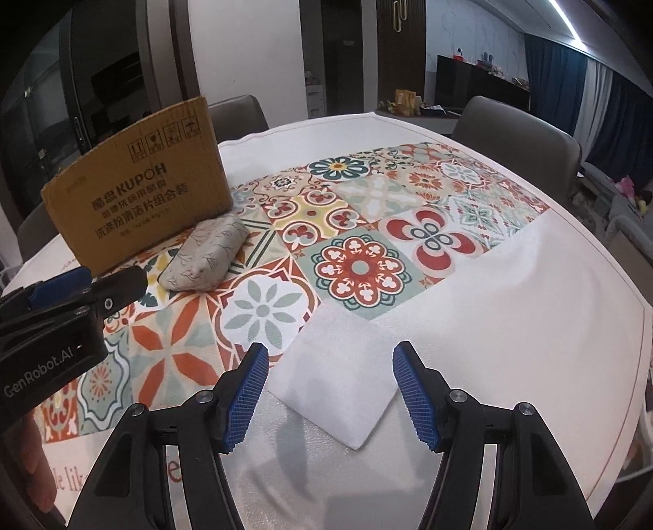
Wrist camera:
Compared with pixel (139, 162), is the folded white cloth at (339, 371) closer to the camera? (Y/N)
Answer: Y.
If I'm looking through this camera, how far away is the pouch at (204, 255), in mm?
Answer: Approximately 200 mm.
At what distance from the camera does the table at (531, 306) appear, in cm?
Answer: Approximately 18.0 cm.
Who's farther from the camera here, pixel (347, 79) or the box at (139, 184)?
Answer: Pixel (347, 79).
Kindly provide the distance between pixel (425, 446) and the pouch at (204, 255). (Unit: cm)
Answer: Approximately 22.3 cm.
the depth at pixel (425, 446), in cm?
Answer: Approximately 12.2 cm.
